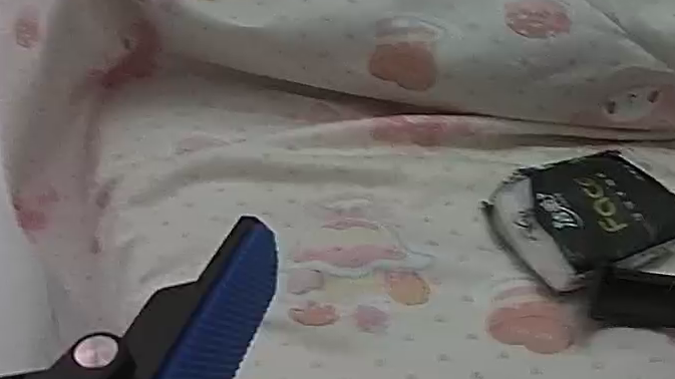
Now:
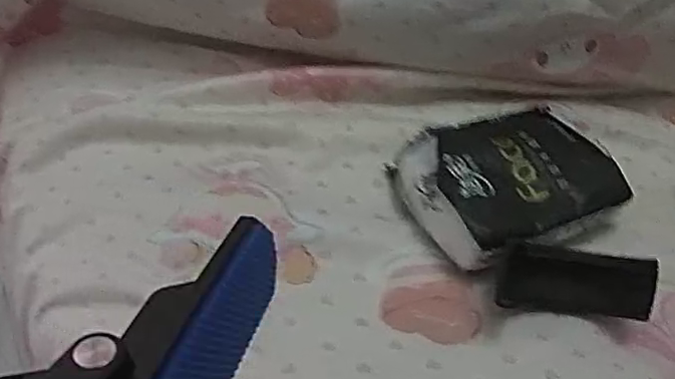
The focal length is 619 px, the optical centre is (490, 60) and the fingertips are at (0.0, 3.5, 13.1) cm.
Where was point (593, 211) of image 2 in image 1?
[664, 240]
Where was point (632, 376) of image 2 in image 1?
out of view
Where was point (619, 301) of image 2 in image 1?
out of view
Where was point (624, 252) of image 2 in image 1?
out of view
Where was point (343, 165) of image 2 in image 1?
[444, 203]
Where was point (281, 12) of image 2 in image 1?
[383, 66]
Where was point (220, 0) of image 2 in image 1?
[325, 54]
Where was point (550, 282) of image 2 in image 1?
[631, 300]
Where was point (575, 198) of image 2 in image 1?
[648, 229]
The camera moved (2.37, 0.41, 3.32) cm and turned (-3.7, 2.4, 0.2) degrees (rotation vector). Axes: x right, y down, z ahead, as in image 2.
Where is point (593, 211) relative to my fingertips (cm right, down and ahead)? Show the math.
Match in image 1: (664, 240)
Lens distortion: too large to triangulate
Depth ~ 20.8 cm
Right of the camera = (x - centre x) * depth / focal length = (593 - 490) * 20.8 / 619 = 3.5 cm
Down from the camera = (y - centre y) * depth / focal length = (211 - 60) * 20.8 / 619 = 5.1 cm
From the fingertips = (right, down, depth) - fingertips = (3.5, 5.1, 20.8) - (0.0, 3.5, 13.1) = (3.5, 1.6, 7.7) cm
If I closed now, would that point be between the fingertips? no
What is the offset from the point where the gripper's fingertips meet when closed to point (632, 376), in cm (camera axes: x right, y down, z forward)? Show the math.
Match in image 1: out of view, so can't triangulate
Depth ~ 16.8 cm
Right of the camera ~ 4.3 cm
Down from the camera ~ 9.7 cm
From the fingertips = (right, down, depth) - fingertips = (4.3, 9.7, 16.8) - (0.0, 3.5, 13.1) = (4.3, 6.2, 3.7) cm
If I closed now, would that point be between the fingertips? no
